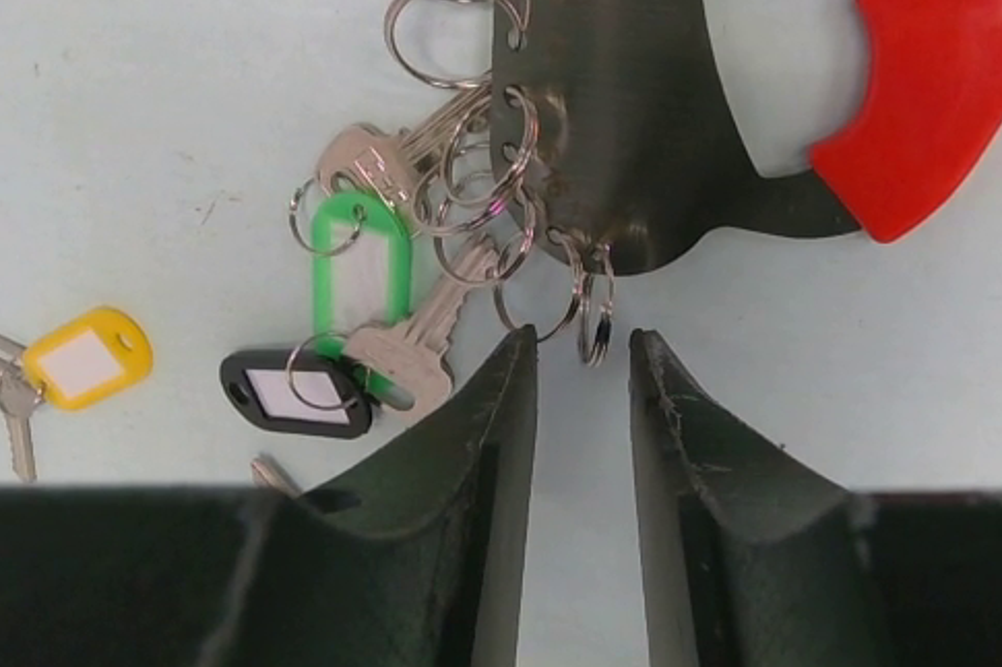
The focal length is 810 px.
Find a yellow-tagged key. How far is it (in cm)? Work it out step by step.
Position in the image: (94, 358)
Edge pixels: (69, 322), (107, 397)
Apparent span = √((107 - 69)² + (397 - 322)²) = 84 px
Real span ≈ 2.3 cm
Depth = focal length × real span / apparent span = 810 × 2.3 / 84 = 22.2 cm
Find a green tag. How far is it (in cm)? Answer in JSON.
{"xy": [364, 283], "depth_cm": 17.5}
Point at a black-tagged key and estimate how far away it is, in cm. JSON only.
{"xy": [331, 407], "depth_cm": 18.1}
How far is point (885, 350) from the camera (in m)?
0.143
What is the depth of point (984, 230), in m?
0.131
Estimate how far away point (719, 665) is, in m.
0.065
